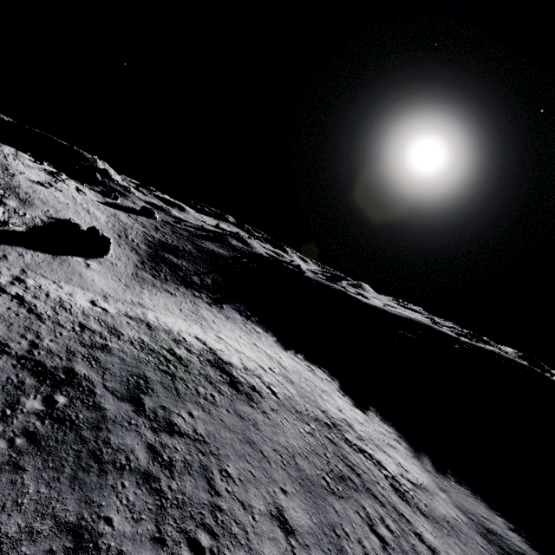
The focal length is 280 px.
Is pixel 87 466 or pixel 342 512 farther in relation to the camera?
pixel 342 512

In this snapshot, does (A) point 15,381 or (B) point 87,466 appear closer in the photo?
(B) point 87,466

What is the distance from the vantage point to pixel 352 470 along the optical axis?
1562 centimetres

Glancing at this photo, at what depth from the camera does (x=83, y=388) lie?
1259cm

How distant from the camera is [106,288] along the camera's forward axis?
24125 mm

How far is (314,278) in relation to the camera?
62.7 meters

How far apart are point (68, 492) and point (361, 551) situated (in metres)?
11.1

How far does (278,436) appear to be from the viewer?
50.1 feet

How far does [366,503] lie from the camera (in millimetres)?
13805

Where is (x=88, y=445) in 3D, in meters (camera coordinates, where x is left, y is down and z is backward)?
(6.99, 6.22, -10.28)

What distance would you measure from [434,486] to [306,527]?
12.2m

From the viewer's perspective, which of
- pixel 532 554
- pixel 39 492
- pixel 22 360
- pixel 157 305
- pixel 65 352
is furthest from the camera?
pixel 157 305

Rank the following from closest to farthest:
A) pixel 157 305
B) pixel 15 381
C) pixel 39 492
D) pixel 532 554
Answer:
pixel 39 492 → pixel 15 381 → pixel 532 554 → pixel 157 305

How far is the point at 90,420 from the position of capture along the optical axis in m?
11.2

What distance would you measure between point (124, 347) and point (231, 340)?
1025 cm

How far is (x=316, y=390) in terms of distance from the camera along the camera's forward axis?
77.1 feet

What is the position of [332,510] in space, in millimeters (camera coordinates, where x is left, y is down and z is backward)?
(-2467, 10429, -12430)

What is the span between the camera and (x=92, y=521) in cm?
825

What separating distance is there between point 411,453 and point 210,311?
72.9ft

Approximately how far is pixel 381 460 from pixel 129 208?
55.4 metres

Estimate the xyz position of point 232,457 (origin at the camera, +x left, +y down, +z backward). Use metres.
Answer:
(2.03, 8.17, -12.59)

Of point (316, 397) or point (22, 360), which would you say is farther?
point (316, 397)

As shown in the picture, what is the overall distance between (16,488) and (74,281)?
1786 centimetres
